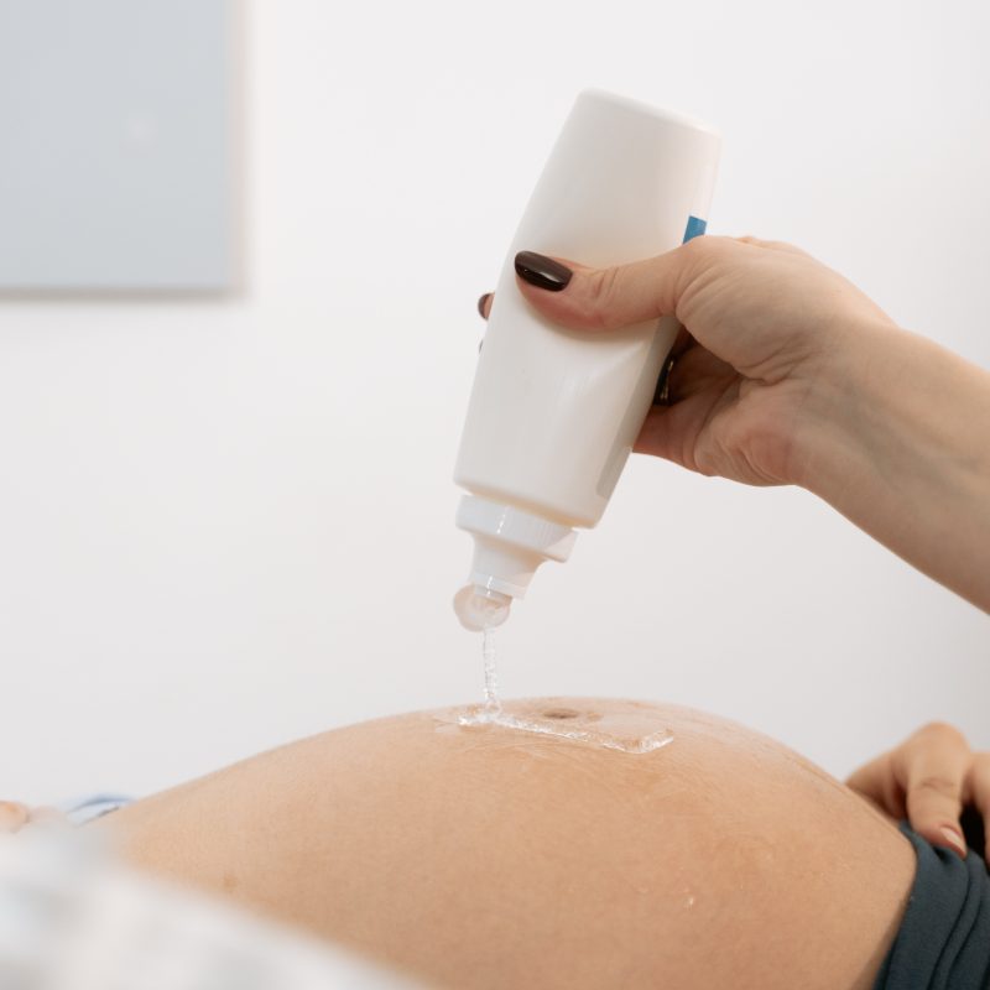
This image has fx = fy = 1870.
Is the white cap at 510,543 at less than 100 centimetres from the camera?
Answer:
Yes.
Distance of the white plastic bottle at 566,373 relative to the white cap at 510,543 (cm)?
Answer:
6.0
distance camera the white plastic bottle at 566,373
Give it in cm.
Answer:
61.9
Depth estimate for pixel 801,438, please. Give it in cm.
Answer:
63.1
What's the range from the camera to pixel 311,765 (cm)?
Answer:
62.7
